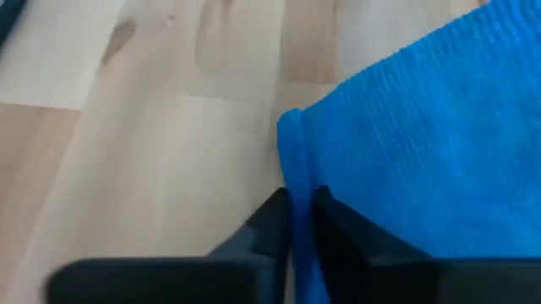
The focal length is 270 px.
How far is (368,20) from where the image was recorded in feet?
0.376

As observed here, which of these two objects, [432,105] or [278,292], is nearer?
[278,292]

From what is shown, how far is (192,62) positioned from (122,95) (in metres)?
0.029

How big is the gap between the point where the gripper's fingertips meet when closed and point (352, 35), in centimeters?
7.1

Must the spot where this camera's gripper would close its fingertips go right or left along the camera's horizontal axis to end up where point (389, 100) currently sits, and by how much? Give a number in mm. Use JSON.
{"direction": "right", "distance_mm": 28}

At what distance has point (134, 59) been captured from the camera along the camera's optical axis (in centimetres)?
10.8

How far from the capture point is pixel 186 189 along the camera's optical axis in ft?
0.304

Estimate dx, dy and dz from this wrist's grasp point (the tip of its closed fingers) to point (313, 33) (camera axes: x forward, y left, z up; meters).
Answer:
(0.003, -0.005, 0.068)

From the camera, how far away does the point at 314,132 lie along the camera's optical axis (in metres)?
0.097

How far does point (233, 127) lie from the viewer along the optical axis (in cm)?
10.0

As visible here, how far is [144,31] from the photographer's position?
0.112m

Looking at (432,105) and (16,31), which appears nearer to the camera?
(432,105)

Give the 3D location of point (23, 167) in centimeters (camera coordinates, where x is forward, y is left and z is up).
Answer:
(9.4, 8.8, -0.5)

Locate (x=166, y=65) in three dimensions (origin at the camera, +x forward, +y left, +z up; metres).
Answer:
(0.107, 0.043, 0.035)

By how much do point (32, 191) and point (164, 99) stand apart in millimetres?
54

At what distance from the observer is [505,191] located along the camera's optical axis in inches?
3.35

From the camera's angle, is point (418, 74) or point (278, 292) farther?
point (418, 74)

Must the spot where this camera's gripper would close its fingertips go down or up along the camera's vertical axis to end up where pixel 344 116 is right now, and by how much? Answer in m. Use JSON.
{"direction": "up", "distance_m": 0.031}

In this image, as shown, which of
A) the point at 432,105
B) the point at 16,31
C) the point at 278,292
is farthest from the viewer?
the point at 16,31

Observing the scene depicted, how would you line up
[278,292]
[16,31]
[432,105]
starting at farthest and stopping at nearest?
[16,31]
[432,105]
[278,292]

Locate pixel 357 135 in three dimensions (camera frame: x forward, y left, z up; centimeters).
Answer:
(9.3, -2.8, 0.6)

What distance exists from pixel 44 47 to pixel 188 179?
0.272 ft

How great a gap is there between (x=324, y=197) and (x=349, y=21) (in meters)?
0.075

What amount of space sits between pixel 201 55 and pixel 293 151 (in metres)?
0.054

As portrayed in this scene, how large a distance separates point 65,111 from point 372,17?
0.127 m

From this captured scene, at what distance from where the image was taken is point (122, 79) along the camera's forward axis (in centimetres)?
10.5

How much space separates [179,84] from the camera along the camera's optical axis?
10.5 cm
